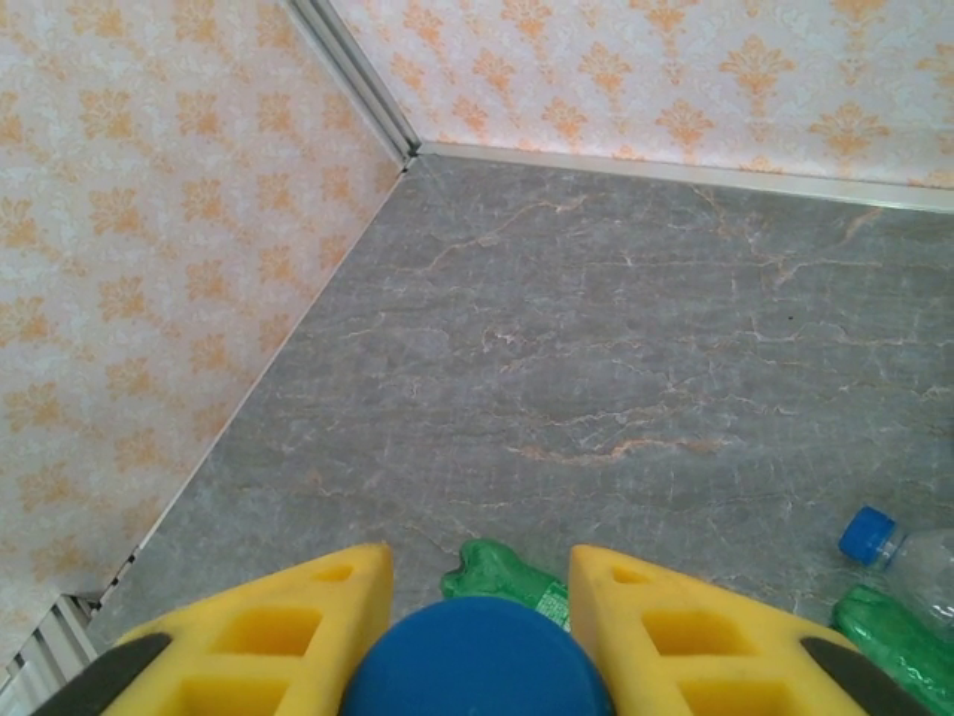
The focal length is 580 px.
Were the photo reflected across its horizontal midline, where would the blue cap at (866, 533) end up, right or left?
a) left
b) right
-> b
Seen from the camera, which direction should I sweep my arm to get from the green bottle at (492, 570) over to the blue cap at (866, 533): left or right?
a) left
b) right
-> b
